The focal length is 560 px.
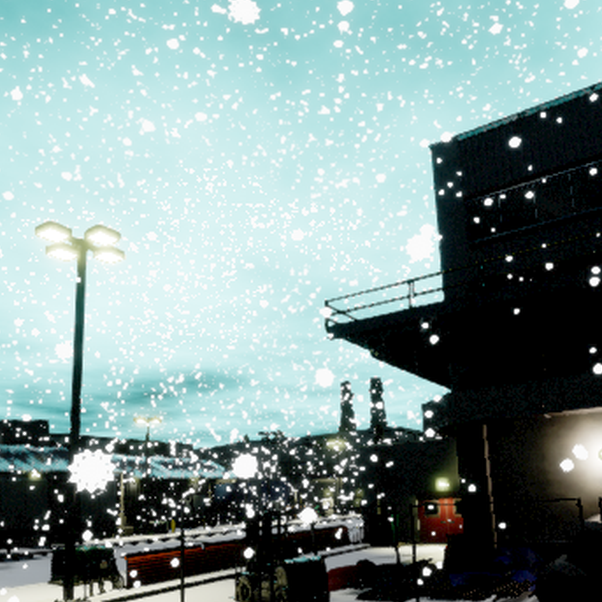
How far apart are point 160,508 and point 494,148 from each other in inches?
2093

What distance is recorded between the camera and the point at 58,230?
16.3 m

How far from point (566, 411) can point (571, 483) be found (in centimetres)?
238

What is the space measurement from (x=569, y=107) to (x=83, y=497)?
3331cm

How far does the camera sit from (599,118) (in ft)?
60.9

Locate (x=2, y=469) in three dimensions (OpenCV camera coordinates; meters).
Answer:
(-21.43, 12.50, 40.87)

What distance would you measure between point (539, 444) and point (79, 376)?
1376 centimetres

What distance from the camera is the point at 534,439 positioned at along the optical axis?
16672 millimetres

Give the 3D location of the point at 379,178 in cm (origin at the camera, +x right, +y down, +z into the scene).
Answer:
(112, -160, 802)

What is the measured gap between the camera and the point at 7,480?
103 ft

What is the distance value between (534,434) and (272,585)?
32.9 ft

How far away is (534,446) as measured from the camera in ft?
54.5

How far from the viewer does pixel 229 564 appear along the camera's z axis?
18927mm

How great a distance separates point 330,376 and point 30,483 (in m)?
33.5

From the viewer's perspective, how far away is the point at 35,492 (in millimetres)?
32451

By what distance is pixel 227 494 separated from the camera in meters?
72.4

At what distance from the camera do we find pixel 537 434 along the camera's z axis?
1666 cm

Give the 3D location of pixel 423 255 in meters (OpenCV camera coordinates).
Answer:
(0.63, -0.21, 2.85)
